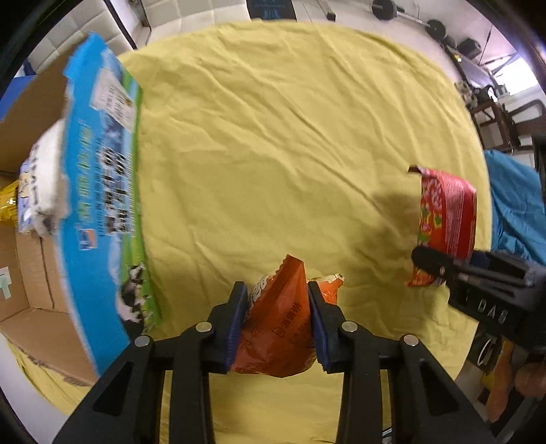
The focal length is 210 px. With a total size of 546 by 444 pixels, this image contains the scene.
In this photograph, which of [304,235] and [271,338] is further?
[304,235]

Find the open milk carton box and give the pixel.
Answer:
(102,204)

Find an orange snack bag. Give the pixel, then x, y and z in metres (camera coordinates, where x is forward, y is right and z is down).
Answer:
(278, 328), at (0.089, 0.002, 0.044)

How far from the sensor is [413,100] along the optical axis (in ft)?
0.51

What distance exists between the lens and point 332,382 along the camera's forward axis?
0.661ft

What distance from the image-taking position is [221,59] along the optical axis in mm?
135

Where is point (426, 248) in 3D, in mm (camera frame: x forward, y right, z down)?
(133, 120, 13)

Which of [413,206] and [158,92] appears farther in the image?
[413,206]

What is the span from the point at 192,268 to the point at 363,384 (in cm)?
14.9

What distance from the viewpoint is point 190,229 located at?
156mm

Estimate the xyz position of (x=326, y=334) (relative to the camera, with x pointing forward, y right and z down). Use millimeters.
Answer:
(70, 19, 38)

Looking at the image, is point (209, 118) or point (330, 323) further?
point (209, 118)

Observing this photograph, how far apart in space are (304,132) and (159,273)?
0.17 metres

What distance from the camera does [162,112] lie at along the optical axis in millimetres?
137

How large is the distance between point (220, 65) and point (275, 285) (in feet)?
0.60

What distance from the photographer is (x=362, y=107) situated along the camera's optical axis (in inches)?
6.16

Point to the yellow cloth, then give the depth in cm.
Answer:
[290,136], 15.6 cm

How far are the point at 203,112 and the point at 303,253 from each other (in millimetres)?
144

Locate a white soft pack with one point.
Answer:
[44,180]

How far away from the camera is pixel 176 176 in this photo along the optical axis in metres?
0.15

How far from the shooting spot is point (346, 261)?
0.573 feet
